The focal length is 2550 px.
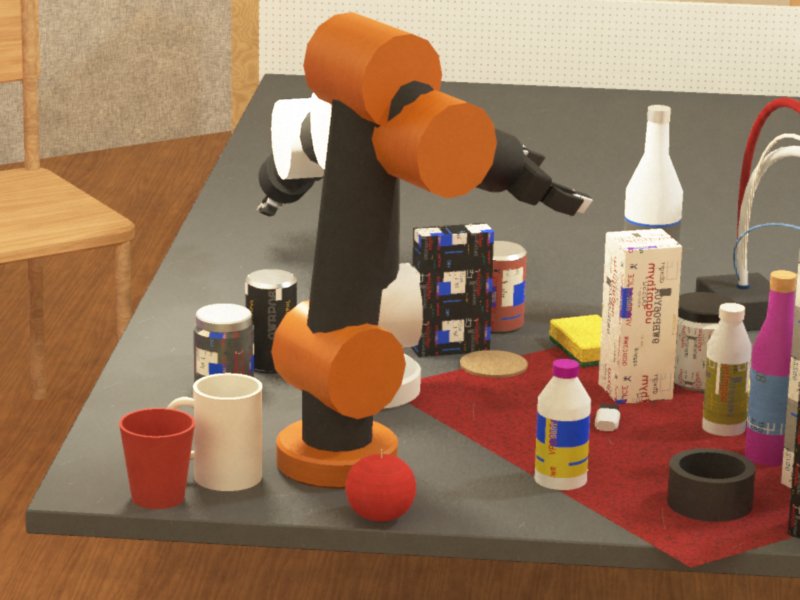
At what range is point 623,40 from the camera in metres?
4.61

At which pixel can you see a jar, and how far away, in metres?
[223,341], 3.177 metres

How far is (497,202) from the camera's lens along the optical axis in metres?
3.98

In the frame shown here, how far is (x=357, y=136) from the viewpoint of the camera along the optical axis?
2.85 metres

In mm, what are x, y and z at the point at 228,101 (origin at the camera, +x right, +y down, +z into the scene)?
(-447, -517, 6642)

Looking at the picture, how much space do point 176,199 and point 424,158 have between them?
3365 millimetres

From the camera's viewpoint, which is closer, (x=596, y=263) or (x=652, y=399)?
(x=652, y=399)

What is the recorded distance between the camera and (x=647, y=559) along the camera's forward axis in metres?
2.83

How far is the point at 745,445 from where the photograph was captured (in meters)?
3.06

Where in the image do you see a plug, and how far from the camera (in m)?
(607, 417), 3.124 m

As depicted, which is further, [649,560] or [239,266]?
[239,266]

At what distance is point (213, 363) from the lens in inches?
125.55

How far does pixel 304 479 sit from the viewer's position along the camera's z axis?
116.23 inches

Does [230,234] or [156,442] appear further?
[230,234]

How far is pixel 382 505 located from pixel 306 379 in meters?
0.19

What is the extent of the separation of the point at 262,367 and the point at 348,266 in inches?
16.60

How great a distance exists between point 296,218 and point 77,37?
260.3cm

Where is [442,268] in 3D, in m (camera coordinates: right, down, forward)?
(0.055, -0.041, 3.314)

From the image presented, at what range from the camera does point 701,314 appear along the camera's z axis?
321.9cm
